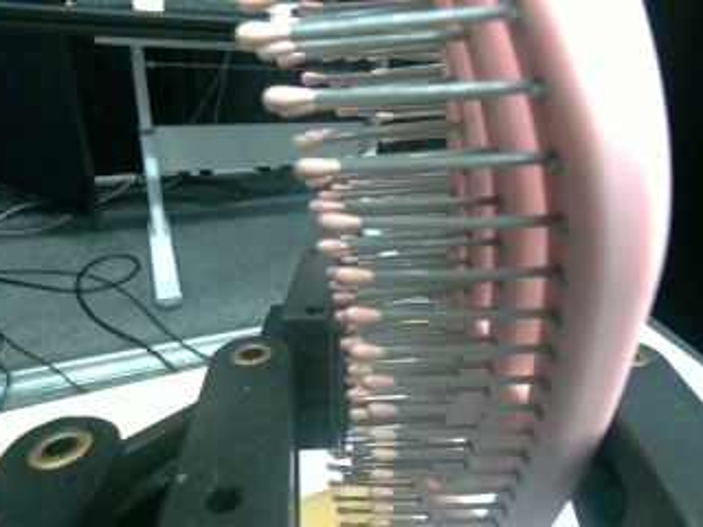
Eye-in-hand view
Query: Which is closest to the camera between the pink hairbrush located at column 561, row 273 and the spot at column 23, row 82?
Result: The pink hairbrush located at column 561, row 273
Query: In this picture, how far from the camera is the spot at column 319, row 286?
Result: 90 mm
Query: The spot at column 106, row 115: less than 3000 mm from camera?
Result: Yes
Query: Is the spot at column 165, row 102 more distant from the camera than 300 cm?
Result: No
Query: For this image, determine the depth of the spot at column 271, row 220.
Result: 1822 mm
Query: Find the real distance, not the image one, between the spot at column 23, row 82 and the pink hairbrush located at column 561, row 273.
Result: 1614 mm
